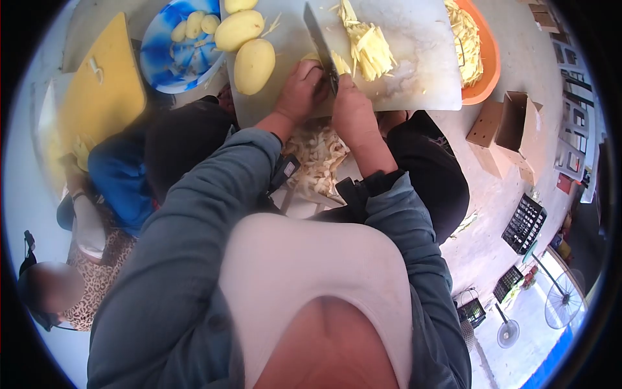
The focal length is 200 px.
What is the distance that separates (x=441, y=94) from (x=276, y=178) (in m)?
0.43

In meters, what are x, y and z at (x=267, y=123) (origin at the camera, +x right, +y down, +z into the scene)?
(-0.069, -0.111, 0.319)

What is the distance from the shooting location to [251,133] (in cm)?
26.3

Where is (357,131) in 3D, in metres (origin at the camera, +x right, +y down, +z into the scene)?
(0.072, -0.083, 0.273)

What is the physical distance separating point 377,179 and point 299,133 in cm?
37.5

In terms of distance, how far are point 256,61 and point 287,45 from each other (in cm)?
8.7

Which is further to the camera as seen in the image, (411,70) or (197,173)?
(411,70)

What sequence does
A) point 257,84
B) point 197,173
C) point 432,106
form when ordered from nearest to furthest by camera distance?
point 197,173
point 257,84
point 432,106

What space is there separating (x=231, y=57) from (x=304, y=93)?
0.591 feet

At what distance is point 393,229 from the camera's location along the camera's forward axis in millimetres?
266

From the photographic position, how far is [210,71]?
1.488ft

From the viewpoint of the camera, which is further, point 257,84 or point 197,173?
point 257,84

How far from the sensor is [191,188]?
0.592ft

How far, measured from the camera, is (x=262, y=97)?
0.37 meters

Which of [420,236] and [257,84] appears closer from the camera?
[420,236]

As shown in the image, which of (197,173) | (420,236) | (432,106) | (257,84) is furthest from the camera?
(432,106)

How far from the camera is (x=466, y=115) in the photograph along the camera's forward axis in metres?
0.65

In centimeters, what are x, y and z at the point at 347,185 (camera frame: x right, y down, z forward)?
(6.4, -0.5, 31.6)

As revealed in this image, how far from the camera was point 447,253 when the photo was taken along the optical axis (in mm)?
1024

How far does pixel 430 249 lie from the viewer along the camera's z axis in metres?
0.24

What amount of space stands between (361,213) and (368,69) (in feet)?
0.94

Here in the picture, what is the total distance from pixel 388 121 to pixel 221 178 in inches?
23.22

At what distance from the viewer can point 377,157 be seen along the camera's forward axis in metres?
0.27
